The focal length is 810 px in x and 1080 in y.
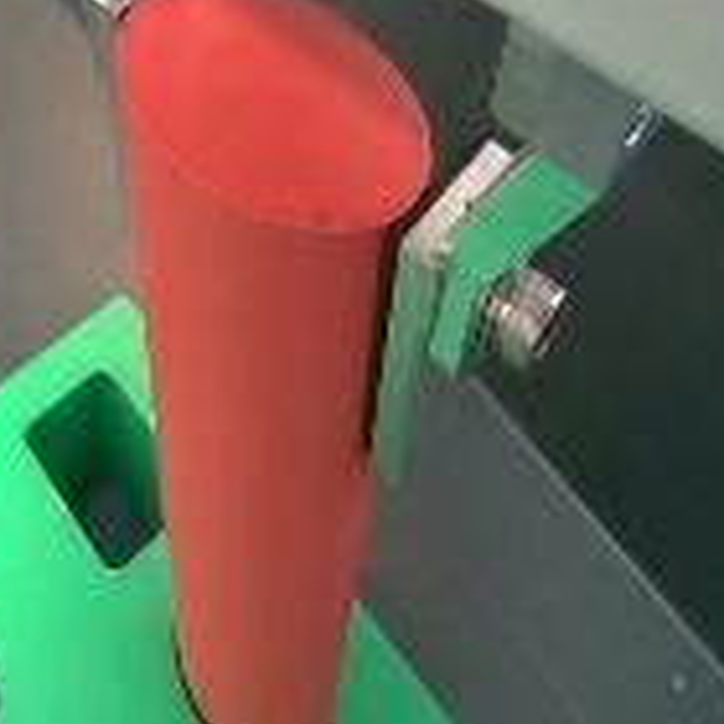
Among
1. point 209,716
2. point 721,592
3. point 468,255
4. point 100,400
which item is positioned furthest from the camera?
point 721,592

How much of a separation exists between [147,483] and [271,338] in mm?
188

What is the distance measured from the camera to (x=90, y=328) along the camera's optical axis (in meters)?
0.280

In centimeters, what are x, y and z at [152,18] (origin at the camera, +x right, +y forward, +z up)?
(-3.2, 12.5, 4.0)

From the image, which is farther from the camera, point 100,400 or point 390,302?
point 100,400

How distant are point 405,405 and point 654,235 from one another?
0.658 ft

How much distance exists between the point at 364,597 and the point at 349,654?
0.065m

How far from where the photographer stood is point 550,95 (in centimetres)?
10.3

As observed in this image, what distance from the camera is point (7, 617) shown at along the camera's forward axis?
223 millimetres

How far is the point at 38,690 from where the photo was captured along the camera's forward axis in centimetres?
21.5

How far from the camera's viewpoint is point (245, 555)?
14.7 cm

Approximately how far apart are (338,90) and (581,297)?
21.8 cm

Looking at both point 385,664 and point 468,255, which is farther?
point 385,664

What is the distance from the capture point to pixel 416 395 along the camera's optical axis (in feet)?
0.409

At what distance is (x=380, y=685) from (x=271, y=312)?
5.70 inches

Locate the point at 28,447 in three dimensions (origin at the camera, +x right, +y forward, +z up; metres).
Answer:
(-0.109, 0.253, -0.020)

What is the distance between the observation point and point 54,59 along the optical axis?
424mm

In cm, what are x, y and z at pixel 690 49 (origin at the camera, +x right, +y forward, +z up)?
(2.8, 7.7, 2.0)

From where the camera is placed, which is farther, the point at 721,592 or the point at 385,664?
the point at 721,592

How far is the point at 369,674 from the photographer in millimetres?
237

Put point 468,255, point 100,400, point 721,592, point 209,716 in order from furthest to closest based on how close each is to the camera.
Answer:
1. point 721,592
2. point 100,400
3. point 209,716
4. point 468,255

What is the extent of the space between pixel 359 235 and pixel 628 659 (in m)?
0.245

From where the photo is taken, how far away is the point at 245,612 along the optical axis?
6.22 inches
